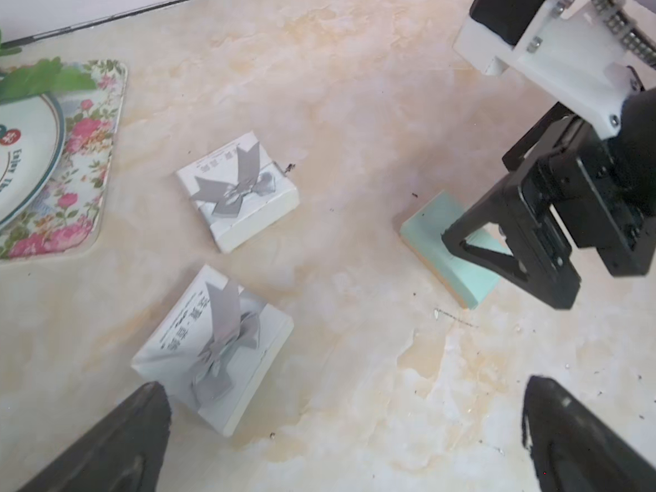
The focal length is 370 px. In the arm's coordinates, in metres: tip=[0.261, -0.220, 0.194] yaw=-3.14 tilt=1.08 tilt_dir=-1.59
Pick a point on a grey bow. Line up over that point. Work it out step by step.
Grey bow: at (236, 329)
Going straight down, the gripper lands at: (330, 443)
Error right in the picture ≈ -0.062 m
Error up in the picture ≈ 0.056 m
Picture right, in the arm's axes = (cos(yaw), sin(yaw)) = (cos(-3.14), sin(-3.14)) = (-1.000, -0.002)
Picture up, in the arm's axes = (-sin(yaw), cos(yaw)) = (0.002, -1.000)
Move = error right × picture right + error up × picture up = -0.062 × (-1.000, -0.002) + 0.056 × (0.002, -1.000) = (0.062, -0.056) m
Goal = tip + move = (0.261, -0.220) + (0.062, -0.056) = (0.323, -0.276) m
Distance to move = √(0.062² + (-0.056)²) = 0.084 m
Lined up before moving (within 0.02 m)? 0.084 ≥ 0.02, so no
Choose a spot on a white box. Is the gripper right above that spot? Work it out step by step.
White box: at (240, 190)
Going straight down, the gripper lands at: (330, 443)
Error right in the picture ≈ -0.076 m
Error up in the picture ≈ 0.159 m
Picture right, in the arm's axes = (cos(yaw), sin(yaw)) = (cos(-3.14), sin(-3.14)) = (-1.000, -0.002)
Picture up, in the arm's axes = (-sin(yaw), cos(yaw)) = (0.002, -1.000)
Move = error right × picture right + error up × picture up = -0.076 × (-1.000, -0.002) + 0.159 × (0.002, -1.000) = (0.076, -0.159) m
Goal = tip + move = (0.261, -0.220) + (0.076, -0.159) = (0.337, -0.379) m
Distance to move = √(0.076² + (-0.159)²) = 0.176 m
Lined up (within 0.02 m)? 0.176 ≥ 0.02, so no
